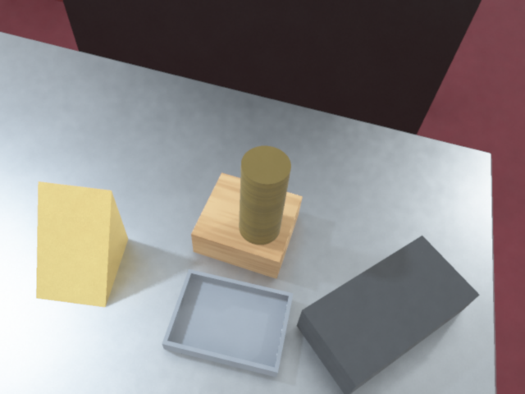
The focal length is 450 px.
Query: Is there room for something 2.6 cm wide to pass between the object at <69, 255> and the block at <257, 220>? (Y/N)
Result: Y
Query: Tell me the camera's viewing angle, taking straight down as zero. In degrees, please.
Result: 36
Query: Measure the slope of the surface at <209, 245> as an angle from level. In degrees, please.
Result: 90
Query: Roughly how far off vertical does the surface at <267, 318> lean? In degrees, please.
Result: 90
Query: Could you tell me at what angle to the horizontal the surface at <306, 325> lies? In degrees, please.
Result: 90
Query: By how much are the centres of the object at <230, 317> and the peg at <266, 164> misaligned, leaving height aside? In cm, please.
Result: 6.3
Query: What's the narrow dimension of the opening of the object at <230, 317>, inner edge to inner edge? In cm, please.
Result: 4.8
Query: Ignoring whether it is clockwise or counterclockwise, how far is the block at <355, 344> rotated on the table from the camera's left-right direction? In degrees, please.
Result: 33
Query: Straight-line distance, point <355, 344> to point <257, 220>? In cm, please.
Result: 9.5
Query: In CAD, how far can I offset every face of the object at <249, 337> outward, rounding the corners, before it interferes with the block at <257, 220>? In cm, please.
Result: 1.3
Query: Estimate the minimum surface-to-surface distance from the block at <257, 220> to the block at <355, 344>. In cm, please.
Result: 3.5
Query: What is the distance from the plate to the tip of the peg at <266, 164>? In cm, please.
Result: 6.8
